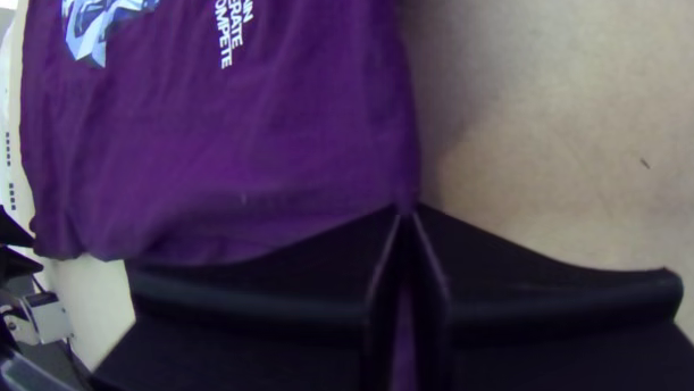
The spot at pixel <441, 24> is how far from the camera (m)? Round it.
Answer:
Roughly 0.11 metres
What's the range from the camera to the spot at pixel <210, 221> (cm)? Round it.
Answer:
Roughly 17 centimetres
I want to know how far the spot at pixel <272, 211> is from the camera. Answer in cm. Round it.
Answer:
Roughly 15 centimetres
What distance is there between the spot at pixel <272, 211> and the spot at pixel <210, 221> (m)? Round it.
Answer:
Roughly 0.04 metres
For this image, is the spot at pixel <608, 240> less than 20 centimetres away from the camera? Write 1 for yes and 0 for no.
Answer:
1
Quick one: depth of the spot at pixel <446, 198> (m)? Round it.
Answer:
Roughly 0.12 metres
